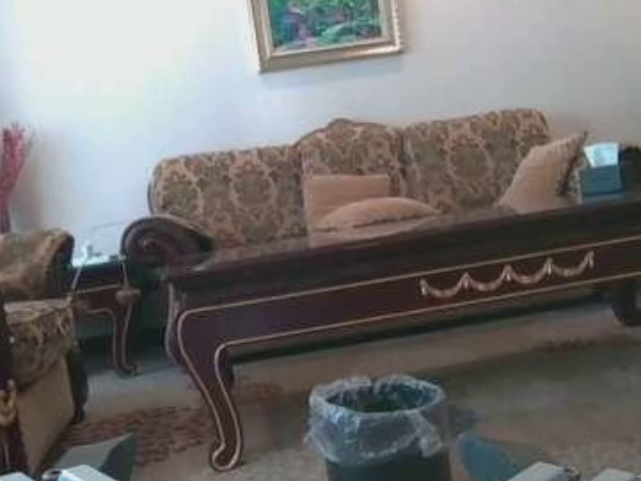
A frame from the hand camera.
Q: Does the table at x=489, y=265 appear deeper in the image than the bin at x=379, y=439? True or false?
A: True.
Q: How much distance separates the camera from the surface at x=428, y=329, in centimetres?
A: 293.5 centimetres.
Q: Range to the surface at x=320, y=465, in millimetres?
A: 1634 millimetres.
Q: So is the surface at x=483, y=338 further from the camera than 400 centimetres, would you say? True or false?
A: False.
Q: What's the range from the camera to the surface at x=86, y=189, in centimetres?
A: 364.3 centimetres.
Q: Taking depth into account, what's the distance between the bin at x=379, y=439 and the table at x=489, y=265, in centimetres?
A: 78.8 centimetres.
